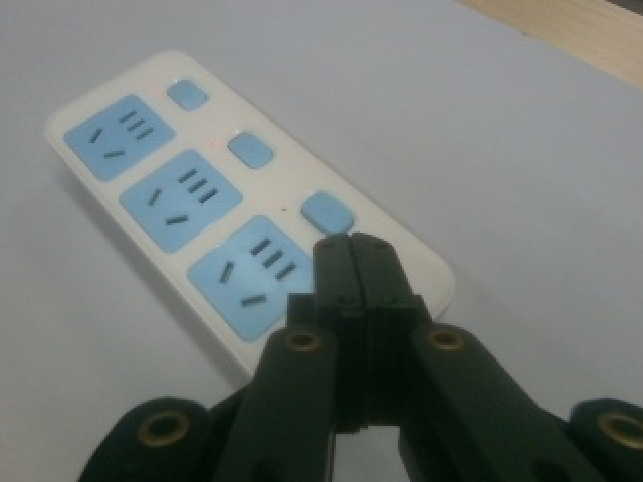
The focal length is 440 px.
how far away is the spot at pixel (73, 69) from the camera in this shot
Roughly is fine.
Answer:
23 centimetres
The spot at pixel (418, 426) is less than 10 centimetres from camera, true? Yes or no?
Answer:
yes
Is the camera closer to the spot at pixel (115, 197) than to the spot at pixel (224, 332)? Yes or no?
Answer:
no
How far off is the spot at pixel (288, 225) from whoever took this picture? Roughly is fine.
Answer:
15 centimetres
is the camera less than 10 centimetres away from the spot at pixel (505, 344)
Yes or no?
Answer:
no
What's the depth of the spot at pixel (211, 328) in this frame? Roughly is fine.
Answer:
13 centimetres
